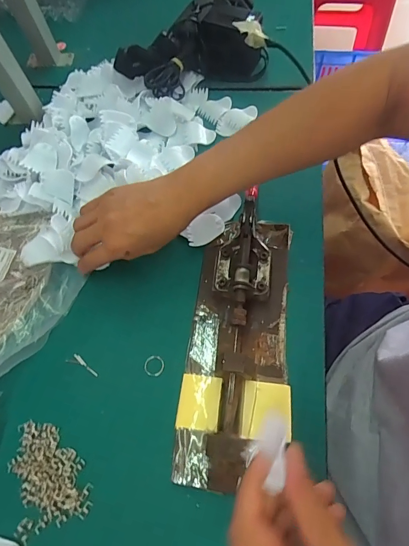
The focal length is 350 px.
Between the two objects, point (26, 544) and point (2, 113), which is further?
point (2, 113)

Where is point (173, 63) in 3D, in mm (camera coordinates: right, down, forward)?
(-44, -301, 499)

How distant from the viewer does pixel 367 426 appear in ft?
1.279

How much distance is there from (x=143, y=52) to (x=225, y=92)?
12.9 cm

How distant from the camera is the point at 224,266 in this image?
1.232ft

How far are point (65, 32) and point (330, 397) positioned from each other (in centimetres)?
77.1

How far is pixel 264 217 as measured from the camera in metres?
0.426

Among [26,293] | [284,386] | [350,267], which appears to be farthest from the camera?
[350,267]

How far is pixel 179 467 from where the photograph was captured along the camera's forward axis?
1.051ft

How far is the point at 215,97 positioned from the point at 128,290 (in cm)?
31.5

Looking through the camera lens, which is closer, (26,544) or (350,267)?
(26,544)

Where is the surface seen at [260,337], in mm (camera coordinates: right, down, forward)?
(59, 68, 363)

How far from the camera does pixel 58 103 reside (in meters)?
0.496

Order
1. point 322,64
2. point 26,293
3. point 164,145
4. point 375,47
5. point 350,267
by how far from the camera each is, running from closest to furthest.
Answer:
point 26,293
point 164,145
point 350,267
point 322,64
point 375,47

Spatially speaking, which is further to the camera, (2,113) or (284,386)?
(2,113)

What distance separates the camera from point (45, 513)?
319 millimetres

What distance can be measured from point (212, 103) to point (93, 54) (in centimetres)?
38.0

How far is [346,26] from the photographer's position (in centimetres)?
148.8

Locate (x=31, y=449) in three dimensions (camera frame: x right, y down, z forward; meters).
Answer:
(-0.169, 0.172, 0.339)

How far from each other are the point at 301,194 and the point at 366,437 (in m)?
0.287

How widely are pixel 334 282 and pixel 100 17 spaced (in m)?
0.687

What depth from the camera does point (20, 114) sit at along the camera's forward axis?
50.9cm

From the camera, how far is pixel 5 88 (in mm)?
477
